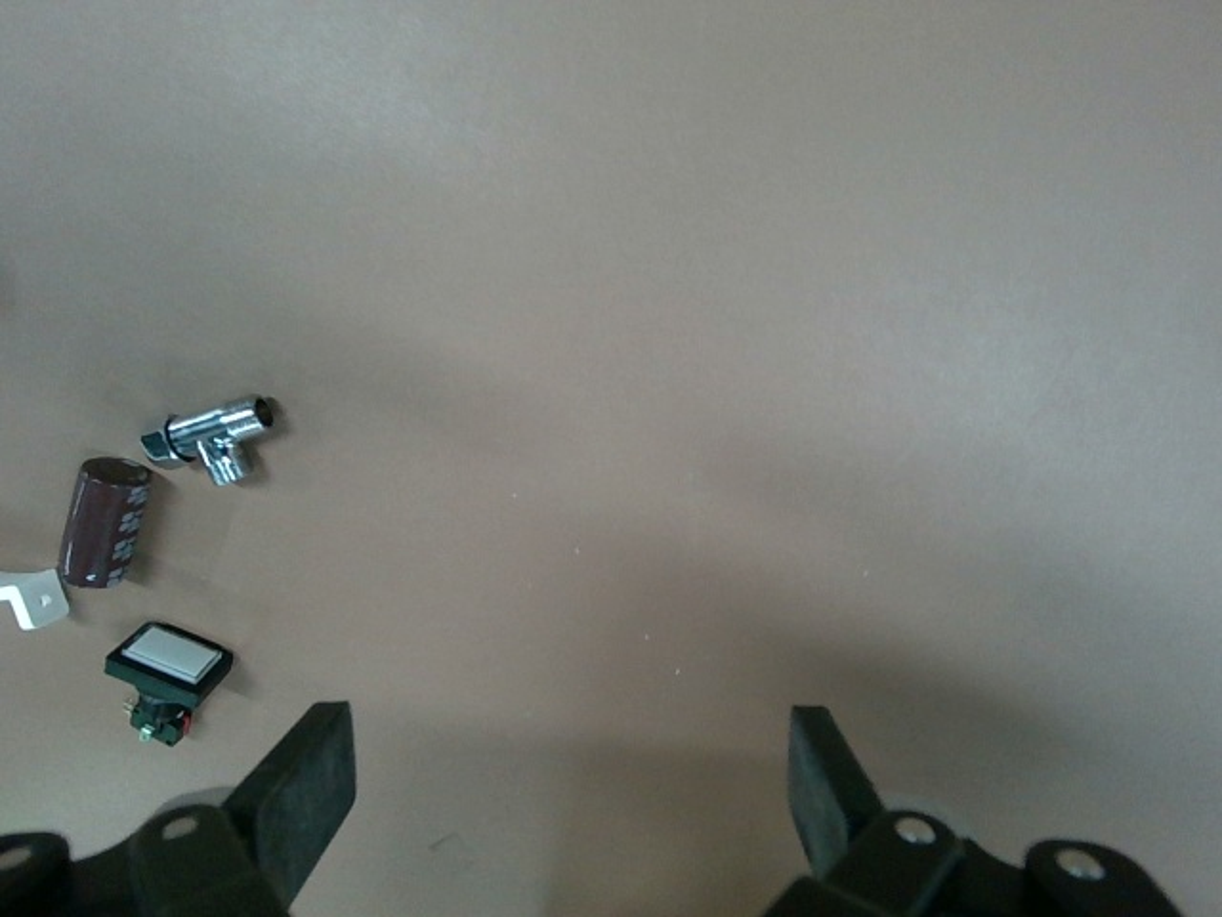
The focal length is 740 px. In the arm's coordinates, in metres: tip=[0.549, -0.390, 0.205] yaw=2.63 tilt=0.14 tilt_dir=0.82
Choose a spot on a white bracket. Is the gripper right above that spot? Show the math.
White bracket: at (29, 600)
Spot straight below the gripper: (610, 496)
Gap right in the image ≈ -0.300 m
Gap up in the image ≈ -0.047 m
Image right, in the arm's axes = (cos(yaw), sin(yaw)) = (cos(2.63), sin(2.63)) = (-0.872, 0.490)
Image up, in the arm's axes = (-sin(yaw), cos(yaw)) = (-0.490, -0.872)
Move = gap right * image right + gap up * image up = -0.300 * (-0.872, 0.490) + (-0.047) * (-0.490, -0.872) = (0.285, -0.106) m
Target = tip + move = (0.549, -0.390) + (0.285, -0.106) = (0.834, -0.496) m
Distance to move = sqrt(0.285^2 + (-0.106)^2) = 0.304 m
Lined up (within 0.02 m)? 0.304 >= 0.02, so no
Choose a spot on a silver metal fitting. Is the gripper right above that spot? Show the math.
Silver metal fitting: at (216, 438)
Spot straight below the gripper: (610, 496)
Gap right in the image ≈ -0.187 m
Gap up in the image ≈ 0.036 m
Image right, in the arm's axes = (cos(yaw), sin(yaw)) = (cos(2.63), sin(2.63)) = (-0.872, 0.490)
Image up, in the arm's axes = (-sin(yaw), cos(yaw)) = (-0.490, -0.872)
Move = gap right * image right + gap up * image up = -0.187 * (-0.872, 0.490) + 0.036 * (-0.490, -0.872) = (0.145, -0.123) m
Target = tip + move = (0.549, -0.390) + (0.145, -0.123) = (0.694, -0.513) m
Distance to move = sqrt(0.145^2 + (-0.123)^2) = 0.190 m
Lined up (within 0.02 m)? 0.190 >= 0.02, so no
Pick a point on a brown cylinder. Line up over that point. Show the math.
Brown cylinder: at (105, 518)
Spot straight below the gripper: (610, 496)
Gap right in the image ≈ -0.247 m
Gap up in the image ≈ -0.002 m
Image right, in the arm's axes = (cos(yaw), sin(yaw)) = (cos(2.63), sin(2.63)) = (-0.872, 0.490)
Image up, in the arm's axes = (-sin(yaw), cos(yaw)) = (-0.490, -0.872)
Move = gap right * image right + gap up * image up = -0.247 * (-0.872, 0.490) + (-0.002) * (-0.490, -0.872) = (0.216, -0.119) m
Target = tip + move = (0.549, -0.390) + (0.216, -0.119) = (0.765, -0.509) m
Distance to move = sqrt(0.216^2 + (-0.119)^2) = 0.247 m
Lined up before moving (within 0.02 m)? 0.247 >= 0.02, so no
